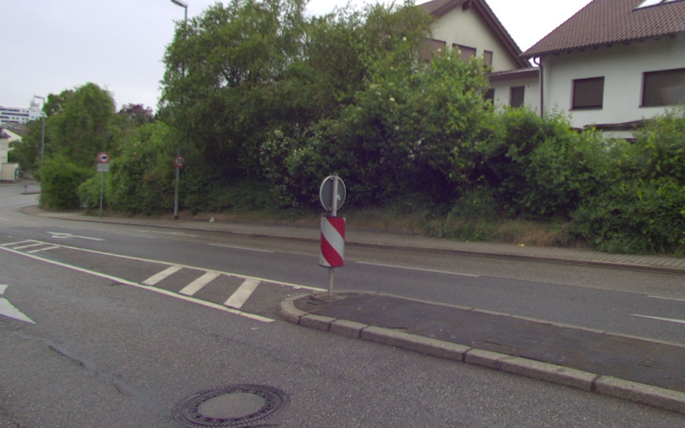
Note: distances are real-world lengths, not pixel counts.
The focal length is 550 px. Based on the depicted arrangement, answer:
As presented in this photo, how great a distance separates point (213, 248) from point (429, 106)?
24.8 ft

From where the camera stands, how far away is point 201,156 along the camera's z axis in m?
23.2

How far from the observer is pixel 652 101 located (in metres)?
21.0

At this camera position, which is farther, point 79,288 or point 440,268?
point 440,268

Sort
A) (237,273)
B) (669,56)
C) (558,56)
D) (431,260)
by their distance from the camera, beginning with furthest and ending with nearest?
(558,56) → (669,56) → (431,260) → (237,273)

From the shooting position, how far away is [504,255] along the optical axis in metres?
13.3

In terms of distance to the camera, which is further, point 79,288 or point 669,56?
point 669,56

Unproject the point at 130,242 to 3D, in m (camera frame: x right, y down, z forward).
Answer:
(-6.92, 0.89, 18.69)

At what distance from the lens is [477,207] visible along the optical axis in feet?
52.3

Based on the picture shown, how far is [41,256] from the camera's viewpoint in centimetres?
1376

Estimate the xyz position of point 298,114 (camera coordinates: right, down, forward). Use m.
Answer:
(-1.77, -3.90, 22.18)

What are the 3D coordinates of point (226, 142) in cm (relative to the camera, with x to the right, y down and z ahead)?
(-484, -294, 2334)

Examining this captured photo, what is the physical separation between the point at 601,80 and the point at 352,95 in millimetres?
11539

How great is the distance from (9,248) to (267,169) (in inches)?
353

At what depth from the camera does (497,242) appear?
15134mm

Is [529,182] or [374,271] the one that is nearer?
[374,271]

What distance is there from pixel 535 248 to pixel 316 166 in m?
8.26

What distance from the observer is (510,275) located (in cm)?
1044

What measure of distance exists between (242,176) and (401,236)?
11719 millimetres

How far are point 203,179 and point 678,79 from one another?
2073 cm

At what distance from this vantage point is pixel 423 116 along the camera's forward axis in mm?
16490

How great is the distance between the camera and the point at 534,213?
15387mm

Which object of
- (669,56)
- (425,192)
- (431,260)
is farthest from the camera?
(669,56)
